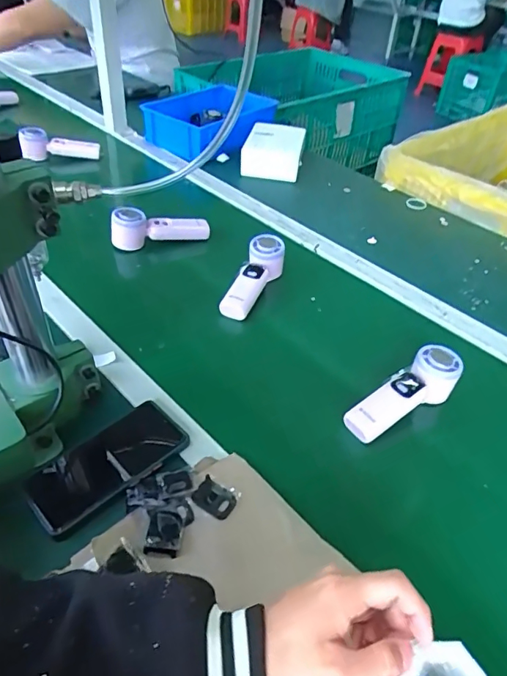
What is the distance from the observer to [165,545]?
0.443 meters

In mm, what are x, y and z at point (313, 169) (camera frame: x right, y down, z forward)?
(131, -371, 1082)

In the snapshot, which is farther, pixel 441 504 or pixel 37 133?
pixel 37 133

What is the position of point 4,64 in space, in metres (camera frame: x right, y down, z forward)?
(-0.779, -0.854, 1.541)

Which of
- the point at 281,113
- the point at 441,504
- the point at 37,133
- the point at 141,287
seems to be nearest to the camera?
the point at 441,504

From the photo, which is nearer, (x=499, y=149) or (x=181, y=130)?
(x=181, y=130)

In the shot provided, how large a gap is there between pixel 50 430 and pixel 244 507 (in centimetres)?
23.3

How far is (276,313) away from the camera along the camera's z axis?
0.743 metres

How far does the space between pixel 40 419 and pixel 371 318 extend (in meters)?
0.468

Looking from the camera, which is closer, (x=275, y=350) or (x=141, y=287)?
(x=275, y=350)

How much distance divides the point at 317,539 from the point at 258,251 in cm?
43.9

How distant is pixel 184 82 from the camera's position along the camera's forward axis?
55.15 inches

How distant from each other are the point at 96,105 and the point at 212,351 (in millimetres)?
957

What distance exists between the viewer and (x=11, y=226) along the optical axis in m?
0.393

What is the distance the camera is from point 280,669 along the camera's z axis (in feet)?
1.007

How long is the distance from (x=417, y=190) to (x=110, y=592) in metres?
0.963

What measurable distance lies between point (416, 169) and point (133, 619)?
966 millimetres

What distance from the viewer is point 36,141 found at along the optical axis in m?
1.027

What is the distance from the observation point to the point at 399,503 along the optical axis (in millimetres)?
679

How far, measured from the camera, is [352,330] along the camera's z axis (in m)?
0.729

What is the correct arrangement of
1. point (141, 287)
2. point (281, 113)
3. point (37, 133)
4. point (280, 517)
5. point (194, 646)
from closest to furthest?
point (194, 646)
point (280, 517)
point (141, 287)
point (37, 133)
point (281, 113)

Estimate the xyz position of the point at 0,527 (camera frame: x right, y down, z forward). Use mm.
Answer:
(-238, 178, 462)

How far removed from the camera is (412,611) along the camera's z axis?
1.068 feet
